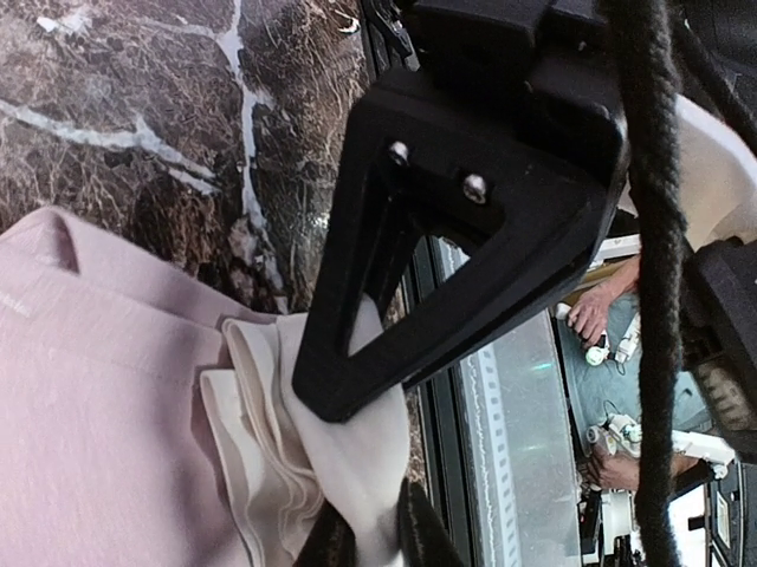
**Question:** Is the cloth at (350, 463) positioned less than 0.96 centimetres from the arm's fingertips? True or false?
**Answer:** false

